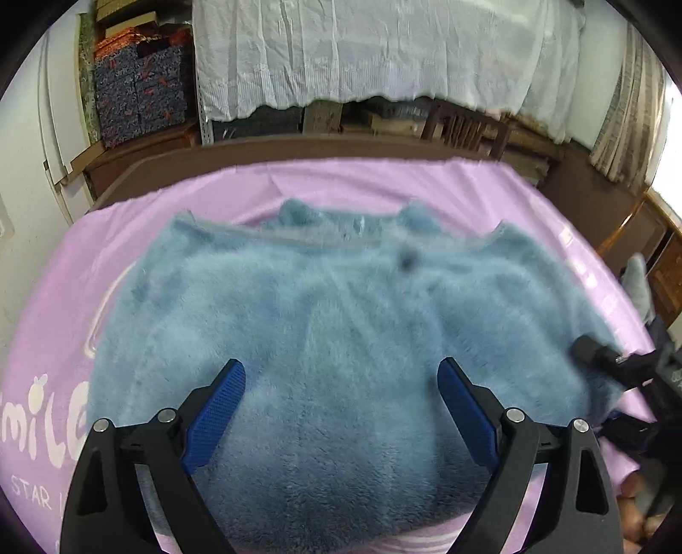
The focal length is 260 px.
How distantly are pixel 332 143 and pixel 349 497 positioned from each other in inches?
19.25

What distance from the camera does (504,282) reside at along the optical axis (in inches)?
6.02

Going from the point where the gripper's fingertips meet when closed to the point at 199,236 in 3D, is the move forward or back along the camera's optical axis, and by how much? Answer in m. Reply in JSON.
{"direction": "forward", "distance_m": 0.025}

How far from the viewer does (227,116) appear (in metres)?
0.74

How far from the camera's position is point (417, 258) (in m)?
0.17

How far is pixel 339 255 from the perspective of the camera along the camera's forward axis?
0.17 m

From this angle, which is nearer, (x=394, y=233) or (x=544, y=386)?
(x=544, y=386)

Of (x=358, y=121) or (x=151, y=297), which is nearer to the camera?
(x=151, y=297)

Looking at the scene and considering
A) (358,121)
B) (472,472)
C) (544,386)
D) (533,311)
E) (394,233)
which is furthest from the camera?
(358,121)

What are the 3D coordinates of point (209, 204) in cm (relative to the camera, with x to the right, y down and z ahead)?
(-15.5, -9.8, 26.5)

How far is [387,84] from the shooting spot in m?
0.78

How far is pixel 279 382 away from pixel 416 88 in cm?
114.3

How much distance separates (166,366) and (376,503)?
0.11m

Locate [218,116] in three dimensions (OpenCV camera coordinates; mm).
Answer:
(-461, -637, 733)

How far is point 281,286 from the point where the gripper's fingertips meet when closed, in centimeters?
5.2

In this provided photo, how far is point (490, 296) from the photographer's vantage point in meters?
0.14

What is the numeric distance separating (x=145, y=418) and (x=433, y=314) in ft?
0.52

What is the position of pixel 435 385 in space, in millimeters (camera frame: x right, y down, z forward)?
(45, 47, 115)

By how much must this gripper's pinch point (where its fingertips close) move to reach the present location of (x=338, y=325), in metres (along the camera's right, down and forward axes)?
(-0.002, -0.016, 0.004)

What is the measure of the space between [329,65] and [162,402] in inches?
40.92

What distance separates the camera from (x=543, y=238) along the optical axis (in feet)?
0.97

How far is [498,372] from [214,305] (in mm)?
158

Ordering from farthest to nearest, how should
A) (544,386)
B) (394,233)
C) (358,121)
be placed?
(358,121) → (394,233) → (544,386)

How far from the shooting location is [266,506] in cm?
7.4

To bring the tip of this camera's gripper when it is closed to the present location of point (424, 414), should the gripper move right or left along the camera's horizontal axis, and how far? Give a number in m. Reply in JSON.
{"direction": "right", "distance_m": 0.038}

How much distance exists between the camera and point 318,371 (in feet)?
0.38

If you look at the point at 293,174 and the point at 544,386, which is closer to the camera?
the point at 544,386
